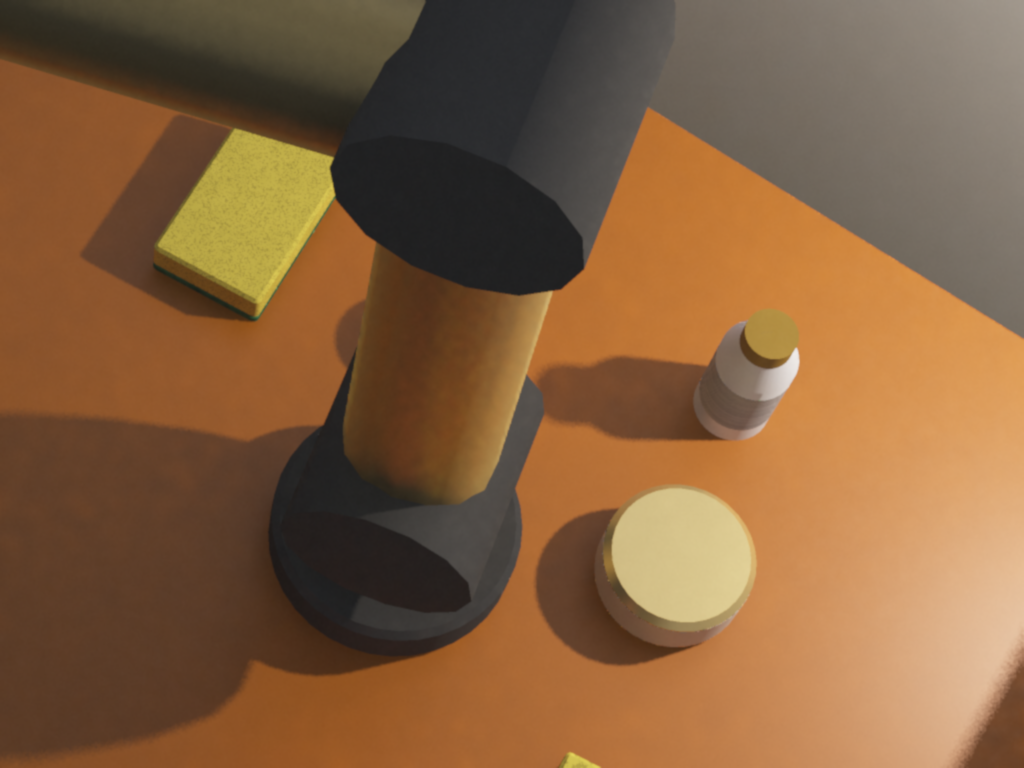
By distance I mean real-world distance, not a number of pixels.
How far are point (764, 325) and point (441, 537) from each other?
0.793ft

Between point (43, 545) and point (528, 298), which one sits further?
point (43, 545)

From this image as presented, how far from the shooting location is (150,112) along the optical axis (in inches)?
61.05

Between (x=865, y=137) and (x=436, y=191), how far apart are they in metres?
0.957

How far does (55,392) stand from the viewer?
4.829 feet

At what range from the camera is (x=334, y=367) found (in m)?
1.504

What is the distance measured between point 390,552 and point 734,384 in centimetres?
24.2

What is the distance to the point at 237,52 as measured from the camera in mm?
1025

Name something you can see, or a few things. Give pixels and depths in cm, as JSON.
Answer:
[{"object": "bottle", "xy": [748, 375], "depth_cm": 145.6}]

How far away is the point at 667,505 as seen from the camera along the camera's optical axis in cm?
146.2

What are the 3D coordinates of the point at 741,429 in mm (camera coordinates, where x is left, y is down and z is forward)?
(-129, 26, 1508)

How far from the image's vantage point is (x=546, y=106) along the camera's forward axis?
98.1 cm

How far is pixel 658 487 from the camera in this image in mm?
1469

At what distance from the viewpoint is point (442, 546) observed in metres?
1.312

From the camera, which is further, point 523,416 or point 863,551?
point 863,551

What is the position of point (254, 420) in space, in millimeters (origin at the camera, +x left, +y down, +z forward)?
(142, 20, 1483)

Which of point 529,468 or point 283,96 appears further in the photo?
point 529,468

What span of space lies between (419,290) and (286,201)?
41.1 centimetres
